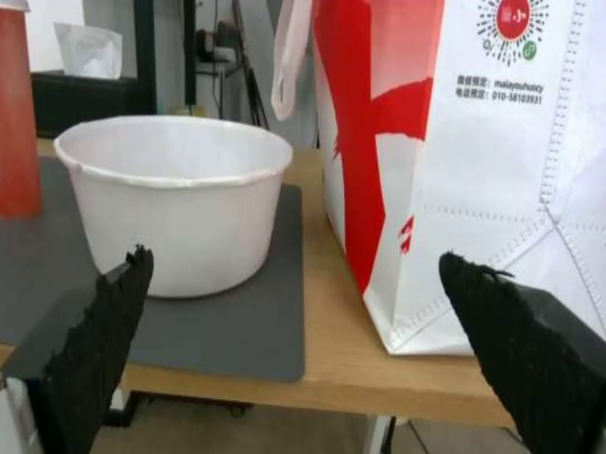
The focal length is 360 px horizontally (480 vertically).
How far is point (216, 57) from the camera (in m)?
2.015
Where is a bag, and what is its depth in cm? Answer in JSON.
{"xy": [470, 111], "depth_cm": 23.7}
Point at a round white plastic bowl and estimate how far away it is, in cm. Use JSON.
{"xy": [183, 186], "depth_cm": 26.8}
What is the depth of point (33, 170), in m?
0.436
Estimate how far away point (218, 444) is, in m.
1.226
